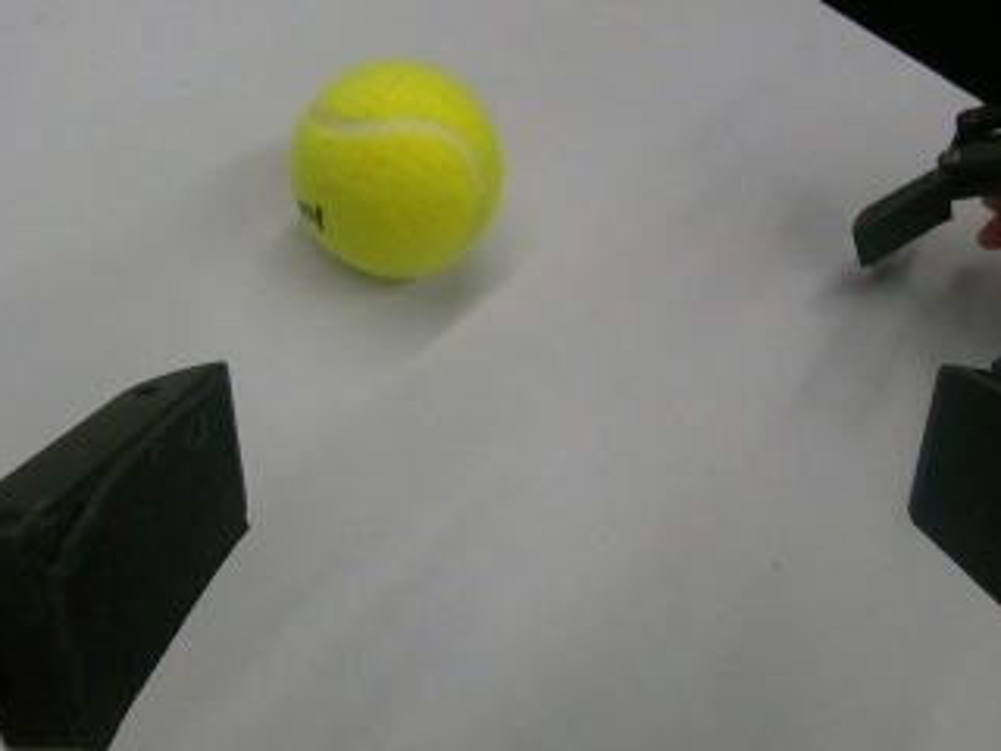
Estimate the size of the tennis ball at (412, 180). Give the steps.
Physical size: about 6.1 cm
Edges: (310, 104), (480, 232)
Size in the image = sqrt((480 - 310)^2 + (232 - 104)^2) = 213 px
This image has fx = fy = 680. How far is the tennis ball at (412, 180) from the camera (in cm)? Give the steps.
Depth = focal length * physical size / size in the image = 680 * 6.1 / 213 = 19.5 cm
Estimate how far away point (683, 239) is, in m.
0.29
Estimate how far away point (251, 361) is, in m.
0.21
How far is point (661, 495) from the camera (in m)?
0.22
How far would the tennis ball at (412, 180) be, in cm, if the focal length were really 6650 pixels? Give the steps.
Depth = focal length * physical size / size in the image = 6650 * 6.1 / 213 = 190.4 cm
